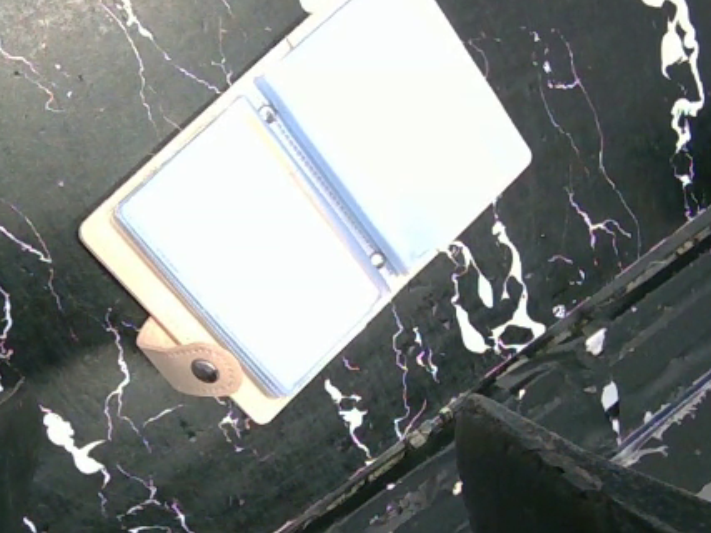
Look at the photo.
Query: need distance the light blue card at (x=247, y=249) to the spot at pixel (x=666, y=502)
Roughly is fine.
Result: 7 in.
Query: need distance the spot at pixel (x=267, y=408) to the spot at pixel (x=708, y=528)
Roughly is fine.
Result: 8 in.
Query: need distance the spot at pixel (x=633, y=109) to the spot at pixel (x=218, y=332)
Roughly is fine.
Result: 8 in.
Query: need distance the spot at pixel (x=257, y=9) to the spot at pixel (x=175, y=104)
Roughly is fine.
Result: 2 in.
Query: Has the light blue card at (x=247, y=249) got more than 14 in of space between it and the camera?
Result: No.
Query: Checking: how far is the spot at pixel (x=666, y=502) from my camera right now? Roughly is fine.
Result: 4 in.
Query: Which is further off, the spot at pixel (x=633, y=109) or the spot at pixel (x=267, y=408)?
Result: The spot at pixel (x=633, y=109).
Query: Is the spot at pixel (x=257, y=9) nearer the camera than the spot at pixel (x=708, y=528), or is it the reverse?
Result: The spot at pixel (x=708, y=528).
